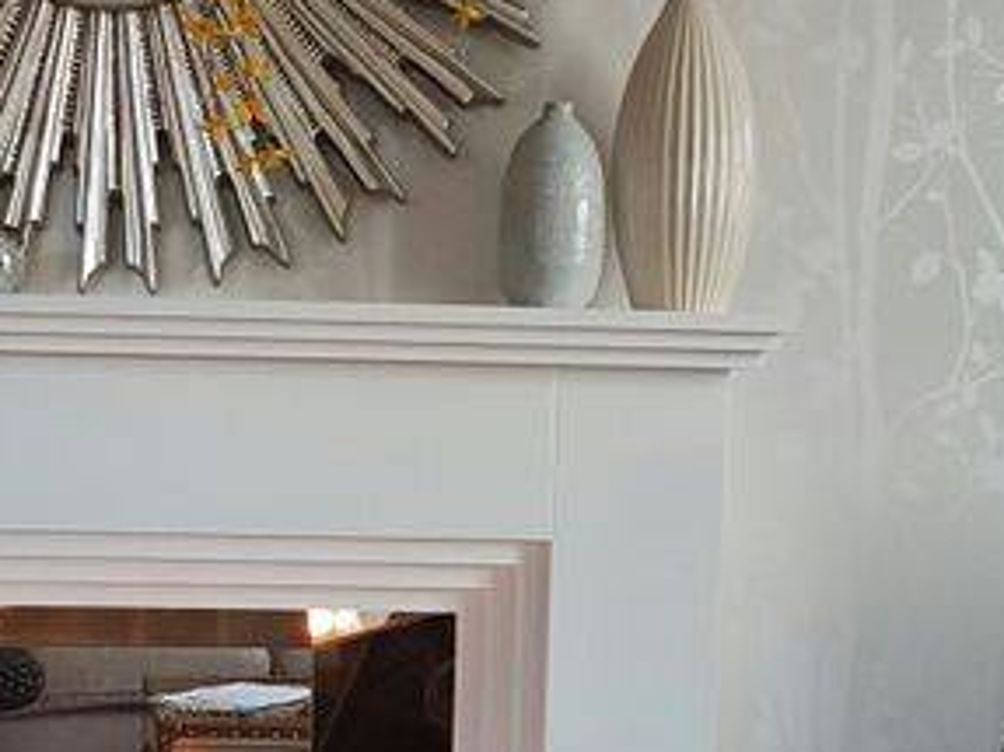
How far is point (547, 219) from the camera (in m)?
2.40
